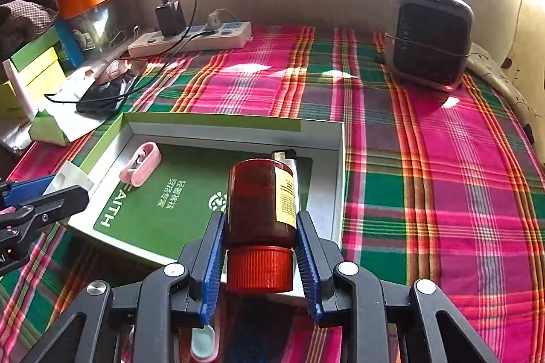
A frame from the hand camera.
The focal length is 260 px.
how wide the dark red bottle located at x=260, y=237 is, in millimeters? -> Approximately 29 mm.
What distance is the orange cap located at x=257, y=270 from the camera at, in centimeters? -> Approximately 9.3 cm.
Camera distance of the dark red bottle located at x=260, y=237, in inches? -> Approximately 3.9 in.
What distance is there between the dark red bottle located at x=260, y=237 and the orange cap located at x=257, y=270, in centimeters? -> Approximately 1.3 cm.
